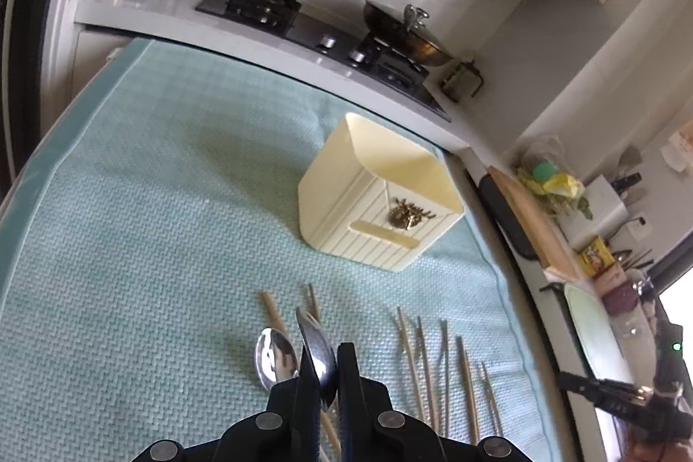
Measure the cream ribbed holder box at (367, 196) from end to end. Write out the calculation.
Real span ~ 17.7 cm
Endpoints: (312, 162), (435, 239)
Span in pixels = sqrt((435 - 312)**2 + (239 - 162)**2) = 145 px
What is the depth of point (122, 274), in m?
0.266
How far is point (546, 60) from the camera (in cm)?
83.3
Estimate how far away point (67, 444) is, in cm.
16.8
